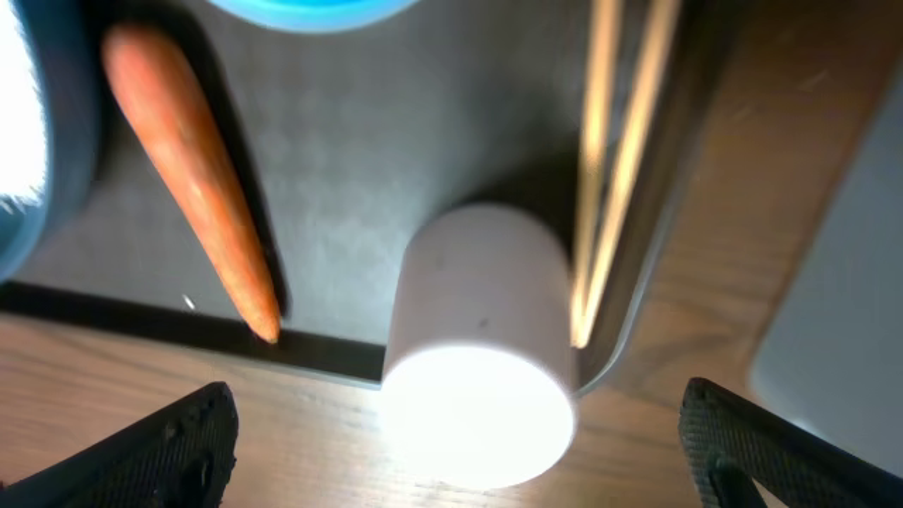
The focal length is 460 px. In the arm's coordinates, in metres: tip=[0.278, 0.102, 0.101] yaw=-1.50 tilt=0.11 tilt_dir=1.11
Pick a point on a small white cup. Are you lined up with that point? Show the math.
Small white cup: at (477, 371)
Spot straight below the gripper: (457, 347)
Error right in the image ≈ 0.005 m
Error up in the image ≈ -0.007 m
Image right, in the arm's axes = (cos(yaw), sin(yaw)) = (cos(-1.50), sin(-1.50)) = (0.071, -0.997)
Image up, in the arm's axes = (-sin(yaw), cos(yaw)) = (0.997, 0.071)
Move = error right * image right + error up * image up = 0.005 * (0.071, -0.997) + (-0.007) * (0.997, 0.071) = (-0.007, -0.005) m
Goal = tip + move = (0.278, 0.102) + (-0.007, -0.005) = (0.271, 0.097) m
Distance to move = sqrt((-0.007)^2 + (-0.005)^2) = 0.009 m
Lined up (within 0.02 m)? 0.009 < 0.02, so yes
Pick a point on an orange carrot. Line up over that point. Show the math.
Orange carrot: at (151, 78)
Spot straight below the gripper: (457, 347)
Error right in the image ≈ -0.115 m
Error up in the image ≈ 0.065 m
Image right, in the arm's axes = (cos(yaw), sin(yaw)) = (cos(-1.50), sin(-1.50)) = (0.071, -0.997)
Image up, in the arm's axes = (-sin(yaw), cos(yaw)) = (0.997, 0.071)
Move = error right * image right + error up * image up = -0.115 * (0.071, -0.997) + 0.065 * (0.997, 0.071) = (0.057, 0.119) m
Goal = tip + move = (0.278, 0.102) + (0.057, 0.119) = (0.335, 0.221) m
Distance to move = sqrt(0.057^2 + 0.119^2) = 0.132 m
Already lined up (within 0.02 m)? 0.132 >= 0.02, so no
